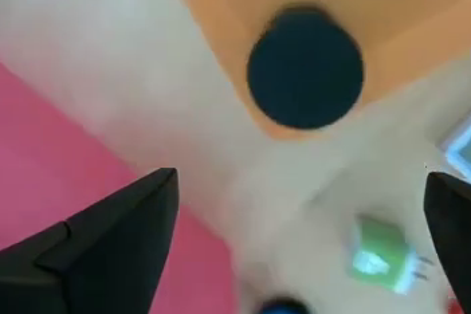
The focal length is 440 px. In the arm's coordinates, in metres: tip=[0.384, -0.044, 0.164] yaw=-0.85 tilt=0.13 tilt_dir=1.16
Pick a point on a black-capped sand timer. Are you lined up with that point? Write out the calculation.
Black-capped sand timer: pixel (305, 69)
Spot straight below the gripper: (294, 122)
Error right in the image ~ 0.004 m
Error up in the image ~ 0.022 m
Image right, in the arm's axes = (cos(yaw), sin(yaw)) = (cos(-0.85), sin(-0.85)) = (0.660, -0.751)
Image up, in the arm's axes = (-sin(yaw), cos(yaw)) = (0.751, 0.660)
Move = error right * image right + error up * image up = 0.004 * (0.660, -0.751) + 0.022 * (0.751, 0.660) = (0.019, 0.012) m
Goal = tip + move = (0.384, -0.044) + (0.019, 0.012) = (0.403, -0.032) m
Length of the move = sqrt(0.019**2 + 0.012**2) = 0.022 m
Lined up (within 0.02 m)? 0.022 >= 0.02, so no
